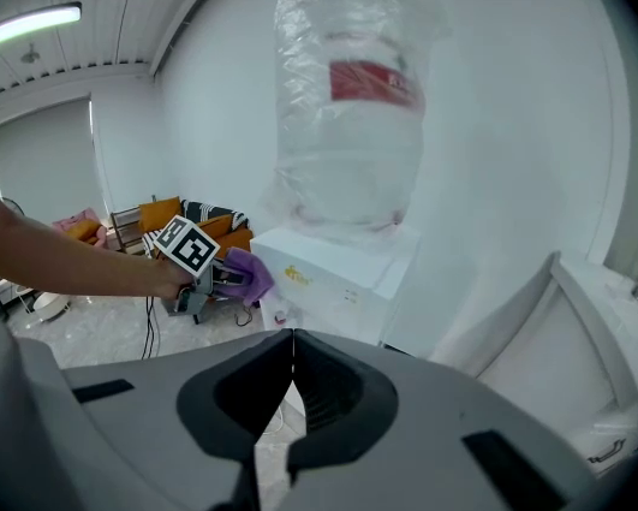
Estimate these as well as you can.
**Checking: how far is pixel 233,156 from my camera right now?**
It's roughly 107.0 centimeters from the lens.

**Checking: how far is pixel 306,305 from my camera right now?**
It's roughly 31.9 centimeters from the lens.

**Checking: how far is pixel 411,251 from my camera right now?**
It's roughly 31.1 centimeters from the lens.

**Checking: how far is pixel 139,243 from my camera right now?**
It's roughly 183.8 centimeters from the lens.

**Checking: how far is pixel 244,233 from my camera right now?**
It's roughly 124.6 centimeters from the lens.

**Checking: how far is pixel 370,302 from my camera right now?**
It's roughly 23.4 centimeters from the lens.

